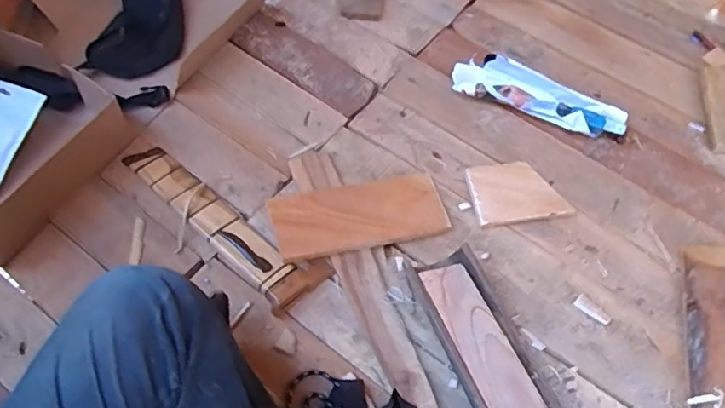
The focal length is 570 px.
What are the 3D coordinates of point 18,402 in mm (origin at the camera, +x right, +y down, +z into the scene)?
(-290, 167, 470)

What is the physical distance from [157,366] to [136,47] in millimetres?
638

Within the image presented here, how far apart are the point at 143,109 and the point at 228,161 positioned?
0.600 feet

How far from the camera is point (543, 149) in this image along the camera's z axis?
2.899 ft

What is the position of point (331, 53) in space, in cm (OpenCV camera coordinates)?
(-5.3, -26.0, 98.3)

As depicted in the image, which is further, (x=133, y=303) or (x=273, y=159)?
(x=273, y=159)

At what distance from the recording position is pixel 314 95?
0.926 m

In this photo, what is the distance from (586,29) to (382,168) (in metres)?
0.478

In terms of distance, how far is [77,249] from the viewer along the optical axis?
78.7 centimetres

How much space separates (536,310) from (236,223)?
425mm

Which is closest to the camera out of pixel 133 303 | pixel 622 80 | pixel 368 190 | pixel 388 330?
pixel 133 303

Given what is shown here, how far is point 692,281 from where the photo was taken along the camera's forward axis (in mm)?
766

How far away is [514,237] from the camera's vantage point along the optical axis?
31.65 inches

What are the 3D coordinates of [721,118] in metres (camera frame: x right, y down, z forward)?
(0.555, -0.132, 0.888)

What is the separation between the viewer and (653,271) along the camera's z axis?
0.792 m

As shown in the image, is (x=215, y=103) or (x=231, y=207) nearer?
(x=231, y=207)

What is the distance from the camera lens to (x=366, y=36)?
39.41 inches

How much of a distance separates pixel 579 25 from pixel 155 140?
75.9 cm

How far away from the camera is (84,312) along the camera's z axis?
480 mm

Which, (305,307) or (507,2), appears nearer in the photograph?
(305,307)

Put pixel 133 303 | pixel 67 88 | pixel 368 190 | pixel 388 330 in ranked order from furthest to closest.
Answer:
1. pixel 67 88
2. pixel 368 190
3. pixel 388 330
4. pixel 133 303

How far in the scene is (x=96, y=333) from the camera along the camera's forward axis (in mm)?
467

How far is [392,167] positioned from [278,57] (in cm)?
29.0
